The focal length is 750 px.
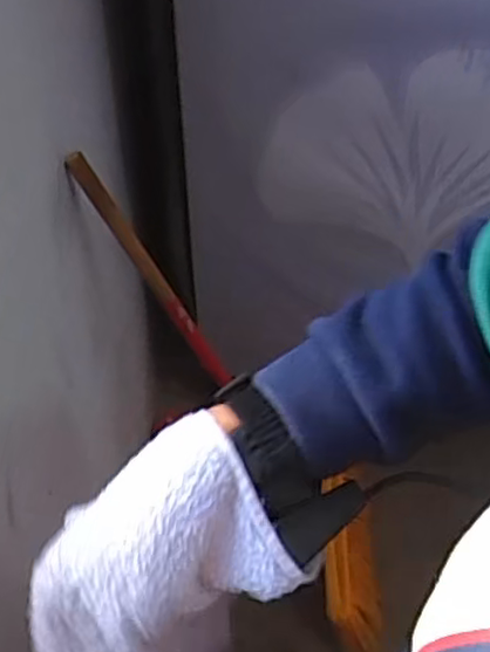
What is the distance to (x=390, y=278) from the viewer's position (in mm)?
1190

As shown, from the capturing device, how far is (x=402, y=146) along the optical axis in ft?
3.396

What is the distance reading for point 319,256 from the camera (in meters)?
1.252

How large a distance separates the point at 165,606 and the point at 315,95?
2.585 ft

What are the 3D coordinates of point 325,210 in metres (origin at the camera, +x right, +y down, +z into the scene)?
(0.122, -0.178, 1.165)

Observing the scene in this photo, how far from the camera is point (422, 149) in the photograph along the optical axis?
3.383 ft

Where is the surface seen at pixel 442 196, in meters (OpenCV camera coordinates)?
(0.274, -0.181, 1.070)

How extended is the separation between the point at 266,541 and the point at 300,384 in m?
0.080

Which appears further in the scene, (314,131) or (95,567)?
(314,131)

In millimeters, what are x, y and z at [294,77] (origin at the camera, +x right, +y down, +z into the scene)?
(65, -325, 988)

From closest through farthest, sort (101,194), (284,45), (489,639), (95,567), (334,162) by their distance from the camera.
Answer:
(489,639)
(95,567)
(101,194)
(284,45)
(334,162)

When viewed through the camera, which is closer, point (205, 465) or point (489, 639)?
point (489, 639)

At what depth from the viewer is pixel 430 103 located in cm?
98.8

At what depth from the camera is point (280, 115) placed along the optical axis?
105.7 cm

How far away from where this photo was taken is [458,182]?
3.423 feet

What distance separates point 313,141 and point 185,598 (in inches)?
31.75

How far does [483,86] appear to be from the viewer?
3.132ft

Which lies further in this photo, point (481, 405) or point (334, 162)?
point (334, 162)

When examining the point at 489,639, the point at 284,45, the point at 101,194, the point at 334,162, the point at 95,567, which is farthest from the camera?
the point at 334,162

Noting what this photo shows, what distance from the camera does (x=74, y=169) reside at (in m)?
0.803

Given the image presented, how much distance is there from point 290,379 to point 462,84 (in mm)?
700

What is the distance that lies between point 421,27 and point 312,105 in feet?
0.565

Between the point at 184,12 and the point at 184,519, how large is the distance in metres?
0.809
